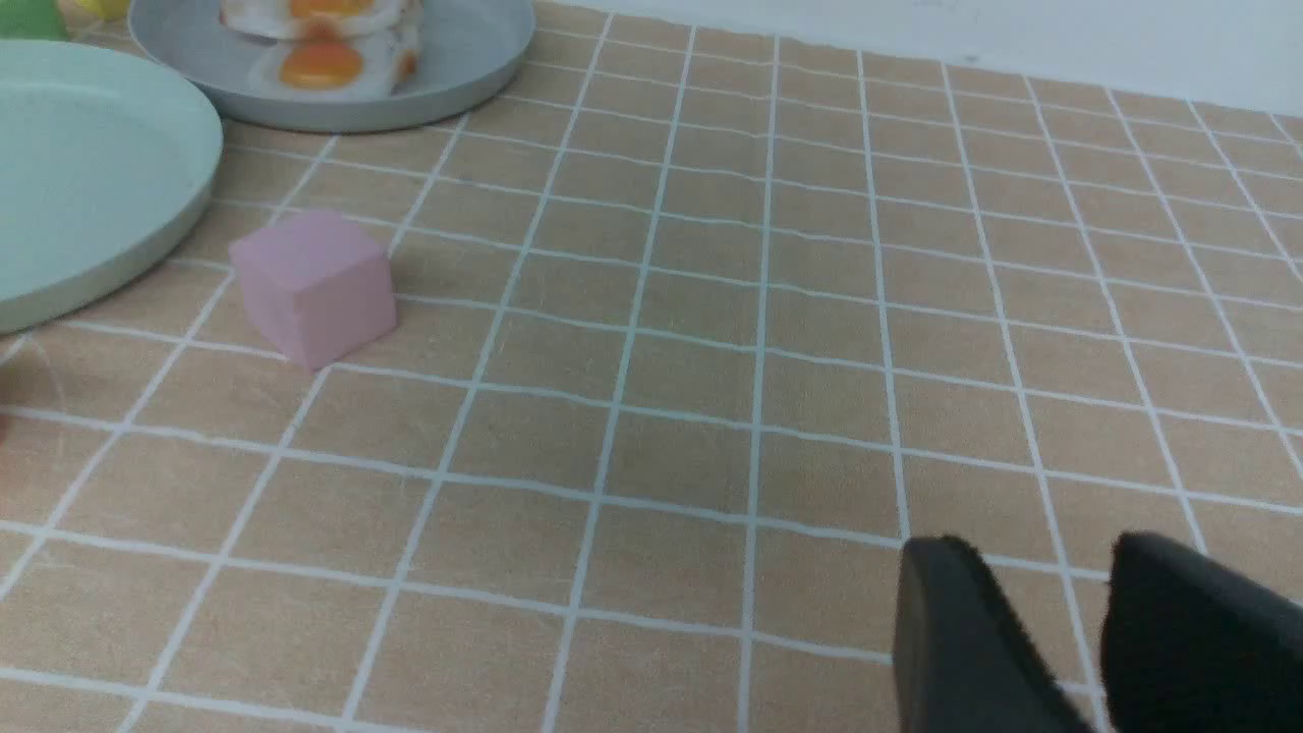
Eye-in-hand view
3 inches wide hole, the pink cube pass or not
(a) Yes
(b) No
(a) Yes
